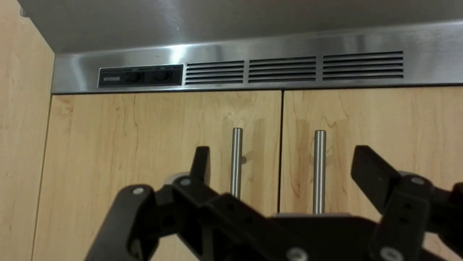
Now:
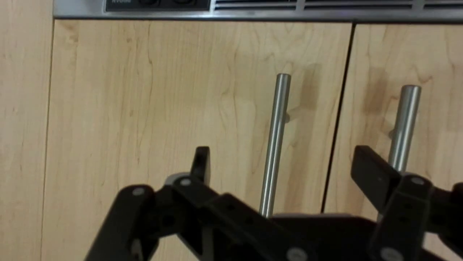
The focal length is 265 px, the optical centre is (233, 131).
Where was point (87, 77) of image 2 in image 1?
[81, 140]
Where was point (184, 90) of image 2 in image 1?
[164, 144]
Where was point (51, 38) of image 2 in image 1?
[48, 110]
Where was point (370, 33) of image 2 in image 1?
[294, 96]
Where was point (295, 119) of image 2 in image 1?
[250, 160]
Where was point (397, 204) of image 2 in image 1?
on the gripper
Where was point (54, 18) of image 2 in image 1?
[52, 94]
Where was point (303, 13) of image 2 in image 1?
[248, 85]
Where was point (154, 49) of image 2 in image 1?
[138, 114]
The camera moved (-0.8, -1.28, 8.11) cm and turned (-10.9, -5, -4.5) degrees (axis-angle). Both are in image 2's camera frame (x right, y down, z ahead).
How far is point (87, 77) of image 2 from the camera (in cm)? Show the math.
Match in image 1: (81, 140)
Lens distortion: small
With the camera's turn undone = (81, 140) rotated by (10.9, 5, 4.5) degrees = (110, 79)
Disparity in x = 110 - 87 = 23 px
Pixels from centre = 110 - 233 = -123 px
Depth = (focal length · move right - pixels from centre · move ahead) / disparity = (265 · (-0.8) - (-123) · 8.11) / 23 = (-212 - (-997.53)) / 23 = 785.53 / 23 = 34.2 cm
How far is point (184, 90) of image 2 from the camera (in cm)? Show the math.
Match in image 1: (164, 144)
Lens distortion: small
With the camera's turn undone = (164, 144) rotated by (10.9, 5, 4.5) degrees = (189, 89)
Disparity in x = 189 - 184 = 5 px, too small to triangulate
Depth by eye ≈ 29.2 cm
